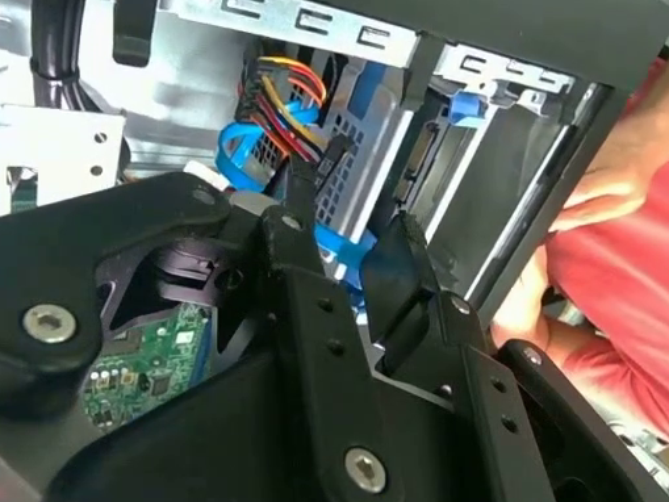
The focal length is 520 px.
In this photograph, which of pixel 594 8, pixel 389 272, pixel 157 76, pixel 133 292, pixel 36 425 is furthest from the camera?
pixel 157 76

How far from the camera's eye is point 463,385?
0.09 meters

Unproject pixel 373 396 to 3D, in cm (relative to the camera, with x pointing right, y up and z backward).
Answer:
(0.6, -2.1, -7.6)

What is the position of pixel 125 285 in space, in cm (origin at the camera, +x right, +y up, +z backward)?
(-3.8, -0.6, -9.2)

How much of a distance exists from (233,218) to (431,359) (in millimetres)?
52

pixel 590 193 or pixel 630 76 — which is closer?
pixel 630 76

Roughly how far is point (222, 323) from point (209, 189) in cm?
2.9

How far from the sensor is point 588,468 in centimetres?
9.4

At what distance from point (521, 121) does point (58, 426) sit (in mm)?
266

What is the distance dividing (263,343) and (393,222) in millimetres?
75

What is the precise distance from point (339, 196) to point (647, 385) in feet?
2.18

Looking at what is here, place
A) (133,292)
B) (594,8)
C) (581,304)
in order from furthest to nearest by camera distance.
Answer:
(581,304)
(594,8)
(133,292)

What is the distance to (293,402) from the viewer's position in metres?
0.07

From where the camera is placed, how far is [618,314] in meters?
0.73

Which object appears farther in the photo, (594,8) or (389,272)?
(594,8)

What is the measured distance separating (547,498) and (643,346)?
0.75 m

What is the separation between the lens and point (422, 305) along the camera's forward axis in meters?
0.12

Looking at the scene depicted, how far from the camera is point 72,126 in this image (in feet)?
0.44

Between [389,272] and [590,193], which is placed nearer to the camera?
[389,272]

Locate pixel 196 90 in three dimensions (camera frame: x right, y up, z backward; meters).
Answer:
(-0.085, 0.100, -0.317)

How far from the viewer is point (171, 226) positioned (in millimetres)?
94

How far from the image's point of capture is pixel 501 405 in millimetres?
88

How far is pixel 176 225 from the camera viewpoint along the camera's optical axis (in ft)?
0.31
